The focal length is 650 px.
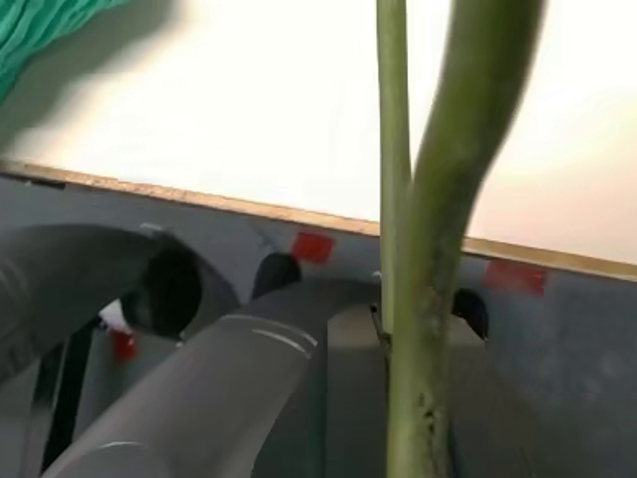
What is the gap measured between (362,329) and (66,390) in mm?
816

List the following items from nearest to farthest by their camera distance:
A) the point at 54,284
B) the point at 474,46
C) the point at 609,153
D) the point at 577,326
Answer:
the point at 474,46
the point at 609,153
the point at 54,284
the point at 577,326

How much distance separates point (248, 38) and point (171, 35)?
0.028 m

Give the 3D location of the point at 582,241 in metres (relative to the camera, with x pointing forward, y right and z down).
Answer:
(0.170, 0.069, 0.001)

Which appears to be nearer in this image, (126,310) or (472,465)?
(472,465)

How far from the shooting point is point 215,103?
0.215 meters

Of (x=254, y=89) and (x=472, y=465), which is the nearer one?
(x=472, y=465)

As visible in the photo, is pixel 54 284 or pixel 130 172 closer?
pixel 130 172

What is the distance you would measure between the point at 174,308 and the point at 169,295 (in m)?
0.015

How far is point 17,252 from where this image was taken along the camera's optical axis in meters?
0.466

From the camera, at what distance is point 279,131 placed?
8.16 inches

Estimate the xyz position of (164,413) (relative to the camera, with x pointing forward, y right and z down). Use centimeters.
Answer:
(27.2, -6.5, 7.4)

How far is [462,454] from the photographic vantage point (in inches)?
2.45

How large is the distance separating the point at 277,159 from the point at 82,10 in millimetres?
77

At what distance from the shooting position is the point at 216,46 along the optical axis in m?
0.216

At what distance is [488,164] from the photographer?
65 millimetres

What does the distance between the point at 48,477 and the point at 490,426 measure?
24.0 centimetres

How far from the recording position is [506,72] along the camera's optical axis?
0.204 feet

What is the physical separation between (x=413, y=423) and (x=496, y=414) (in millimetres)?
10

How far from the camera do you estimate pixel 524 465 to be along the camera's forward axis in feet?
0.206

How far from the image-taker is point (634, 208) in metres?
0.168

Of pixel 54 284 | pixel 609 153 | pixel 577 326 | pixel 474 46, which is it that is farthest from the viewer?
pixel 577 326

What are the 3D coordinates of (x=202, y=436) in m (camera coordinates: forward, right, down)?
(0.263, -0.048, 0.081)
